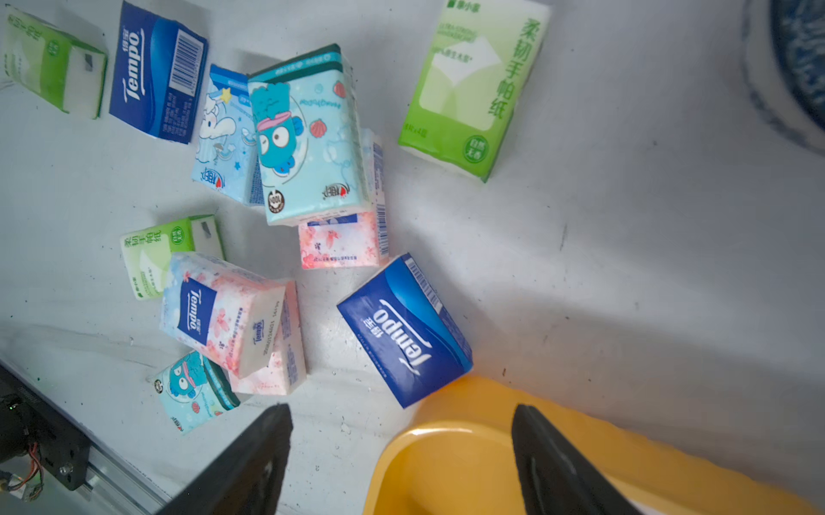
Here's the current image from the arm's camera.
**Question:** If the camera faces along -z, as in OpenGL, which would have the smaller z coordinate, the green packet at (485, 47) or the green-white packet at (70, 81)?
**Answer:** The green-white packet.

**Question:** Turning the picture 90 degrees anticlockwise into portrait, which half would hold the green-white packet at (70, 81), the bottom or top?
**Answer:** Bottom.

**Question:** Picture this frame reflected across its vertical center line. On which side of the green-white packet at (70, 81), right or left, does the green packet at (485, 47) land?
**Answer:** Left.

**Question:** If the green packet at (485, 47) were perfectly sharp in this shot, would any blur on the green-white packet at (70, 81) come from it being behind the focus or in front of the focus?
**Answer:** Behind the focus.

